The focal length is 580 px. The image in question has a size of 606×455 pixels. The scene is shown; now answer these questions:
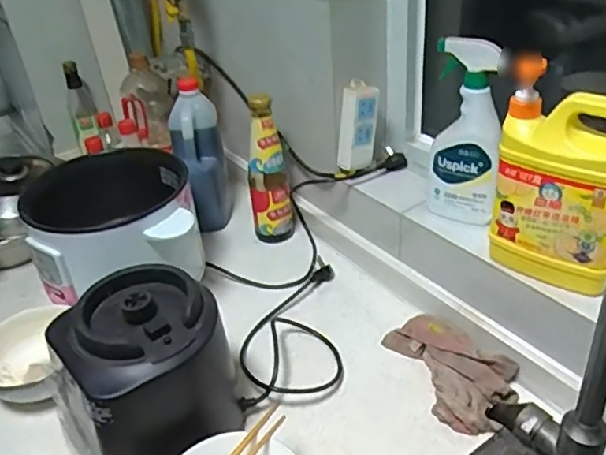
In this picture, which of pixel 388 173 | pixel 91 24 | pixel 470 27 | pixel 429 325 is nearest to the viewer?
pixel 429 325

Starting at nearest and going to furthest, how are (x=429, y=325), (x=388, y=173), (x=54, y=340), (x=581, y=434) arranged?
1. (x=581, y=434)
2. (x=54, y=340)
3. (x=429, y=325)
4. (x=388, y=173)

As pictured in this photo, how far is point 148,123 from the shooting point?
3.670 ft

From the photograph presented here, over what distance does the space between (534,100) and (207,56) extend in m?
0.655

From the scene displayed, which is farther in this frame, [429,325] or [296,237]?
[296,237]

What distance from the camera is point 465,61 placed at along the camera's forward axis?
2.335ft

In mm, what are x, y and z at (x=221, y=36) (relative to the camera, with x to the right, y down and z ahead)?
(-156, -366, 1113)

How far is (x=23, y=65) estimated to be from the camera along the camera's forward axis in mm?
1112

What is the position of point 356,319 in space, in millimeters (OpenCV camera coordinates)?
(78, 135, 848)

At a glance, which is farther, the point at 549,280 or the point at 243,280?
the point at 243,280

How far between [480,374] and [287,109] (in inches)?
21.82

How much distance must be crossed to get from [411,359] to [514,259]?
192 millimetres

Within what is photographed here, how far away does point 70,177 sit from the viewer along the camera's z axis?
91.4cm

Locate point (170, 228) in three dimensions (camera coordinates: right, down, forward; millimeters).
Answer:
(-184, 1, 806)

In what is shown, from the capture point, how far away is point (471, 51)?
71.0cm

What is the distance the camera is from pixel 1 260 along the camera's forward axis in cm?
101.1

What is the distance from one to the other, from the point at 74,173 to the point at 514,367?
27.97 inches

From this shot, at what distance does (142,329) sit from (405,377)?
352mm

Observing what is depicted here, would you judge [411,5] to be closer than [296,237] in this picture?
Yes

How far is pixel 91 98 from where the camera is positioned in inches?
48.76

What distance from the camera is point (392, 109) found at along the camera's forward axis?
912 mm

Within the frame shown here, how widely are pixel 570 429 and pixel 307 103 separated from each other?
587mm

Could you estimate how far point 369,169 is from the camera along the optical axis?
0.923 metres
